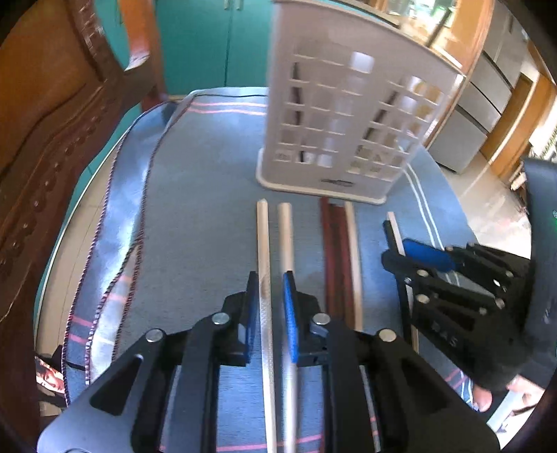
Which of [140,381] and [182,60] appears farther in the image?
[182,60]

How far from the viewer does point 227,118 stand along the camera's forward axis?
21.8 centimetres

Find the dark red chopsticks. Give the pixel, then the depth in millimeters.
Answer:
(334, 251), 155 millimeters

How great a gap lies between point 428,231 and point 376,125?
12.9 centimetres

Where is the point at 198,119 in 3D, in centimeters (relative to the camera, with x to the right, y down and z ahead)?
(-8.7, -11.8, 20.4)

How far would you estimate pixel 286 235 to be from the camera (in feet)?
0.518

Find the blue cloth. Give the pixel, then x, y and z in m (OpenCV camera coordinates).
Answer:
(195, 195), at (-0.065, -0.024, 0.156)

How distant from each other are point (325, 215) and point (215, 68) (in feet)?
3.768

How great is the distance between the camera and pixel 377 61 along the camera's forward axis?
8.8 cm

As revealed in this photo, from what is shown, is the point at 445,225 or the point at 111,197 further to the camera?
the point at 445,225

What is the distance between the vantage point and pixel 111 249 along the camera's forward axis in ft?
0.401

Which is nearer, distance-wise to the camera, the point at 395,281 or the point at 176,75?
the point at 395,281

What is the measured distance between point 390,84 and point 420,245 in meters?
0.129

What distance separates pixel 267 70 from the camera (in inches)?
36.45

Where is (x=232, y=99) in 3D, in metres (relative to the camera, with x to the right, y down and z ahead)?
(-0.057, -0.162, 0.234)

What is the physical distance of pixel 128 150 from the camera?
0.166 meters

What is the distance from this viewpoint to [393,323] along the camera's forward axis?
0.427 feet

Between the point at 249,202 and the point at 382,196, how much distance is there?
0.416 ft

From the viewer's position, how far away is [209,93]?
0.763 ft
